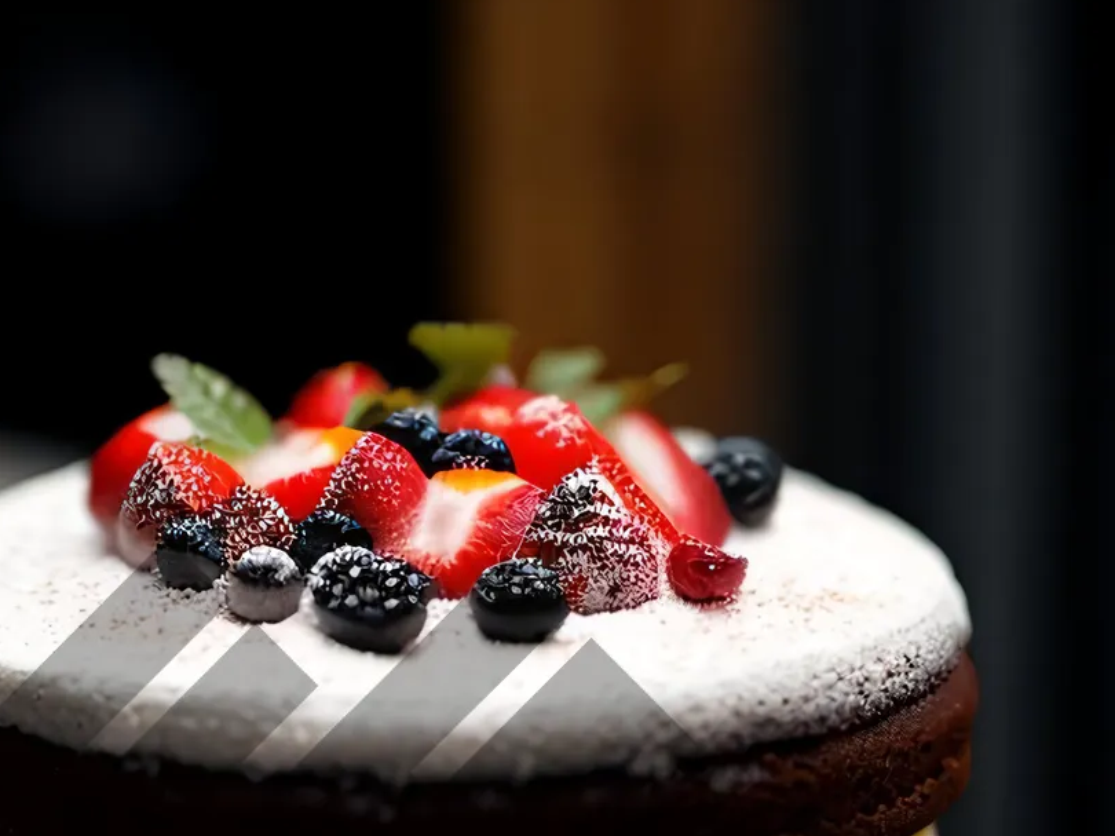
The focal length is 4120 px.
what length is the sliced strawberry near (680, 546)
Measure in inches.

1.4 inches

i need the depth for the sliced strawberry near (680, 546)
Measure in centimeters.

70.6 centimeters

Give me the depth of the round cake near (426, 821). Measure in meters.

0.655 meters

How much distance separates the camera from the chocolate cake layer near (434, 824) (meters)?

0.655 meters

